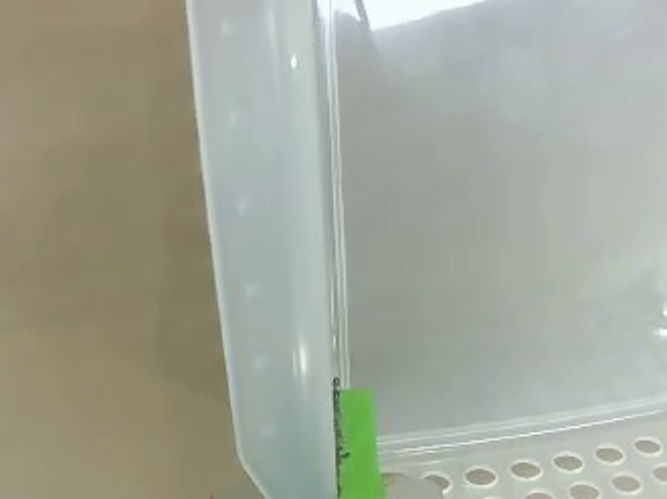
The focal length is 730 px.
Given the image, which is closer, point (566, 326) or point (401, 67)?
point (401, 67)

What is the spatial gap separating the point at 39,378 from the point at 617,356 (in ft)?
0.51

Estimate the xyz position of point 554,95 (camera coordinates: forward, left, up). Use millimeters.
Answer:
(167, -53, 36)

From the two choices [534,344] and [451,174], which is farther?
[534,344]

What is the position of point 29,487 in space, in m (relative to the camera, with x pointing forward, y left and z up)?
(0.186, 0.084, -0.067)

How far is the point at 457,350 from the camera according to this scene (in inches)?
7.51

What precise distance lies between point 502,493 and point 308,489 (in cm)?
9.5

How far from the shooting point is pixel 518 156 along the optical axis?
0.17 meters

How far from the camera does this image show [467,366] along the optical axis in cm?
19.3

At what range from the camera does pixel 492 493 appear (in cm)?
18.0

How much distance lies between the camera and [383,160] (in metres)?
0.17

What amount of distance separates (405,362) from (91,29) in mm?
113

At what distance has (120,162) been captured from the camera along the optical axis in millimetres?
155

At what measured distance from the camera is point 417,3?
154mm

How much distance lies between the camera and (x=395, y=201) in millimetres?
173

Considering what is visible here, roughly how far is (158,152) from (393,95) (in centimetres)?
5.4

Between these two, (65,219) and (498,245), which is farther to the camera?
(498,245)

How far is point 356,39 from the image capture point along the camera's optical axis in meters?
0.16

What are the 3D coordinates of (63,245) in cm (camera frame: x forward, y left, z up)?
(16.0, 6.2, 0.1)

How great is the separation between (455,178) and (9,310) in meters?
0.11

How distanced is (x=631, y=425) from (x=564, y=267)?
55 mm
